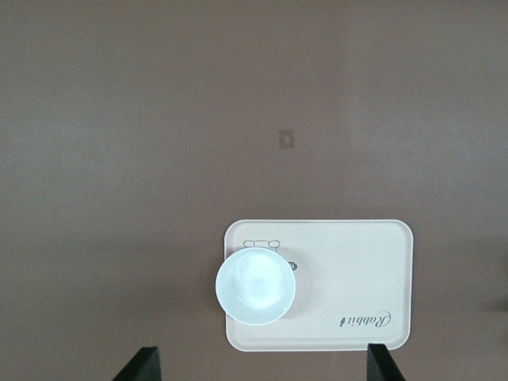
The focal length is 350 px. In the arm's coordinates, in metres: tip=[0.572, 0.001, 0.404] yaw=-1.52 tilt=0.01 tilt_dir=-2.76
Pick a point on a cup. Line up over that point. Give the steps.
Cup: at (255, 278)
Where the gripper would land: (280, 233)
Error right in the image: about -0.042 m
Error up in the image: about -0.070 m
Image right, in the arm's axes = (cos(yaw), sin(yaw)) = (cos(-1.52), sin(-1.52)) = (0.051, -0.999)
Image up, in the arm's axes = (-sin(yaw), cos(yaw)) = (0.999, 0.051)
Move = error right * image right + error up * image up = -0.042 * (0.051, -0.999) + (-0.070) * (0.999, 0.051) = (-0.072, 0.038) m
New position = tip + move = (0.572, 0.001) + (-0.072, 0.038) = (0.500, 0.039) m
Distance to move = sqrt((-0.072)^2 + 0.038^2) = 0.081 m
Lined up to begin with (within 0.02 m)? 0.081 >= 0.02, so no
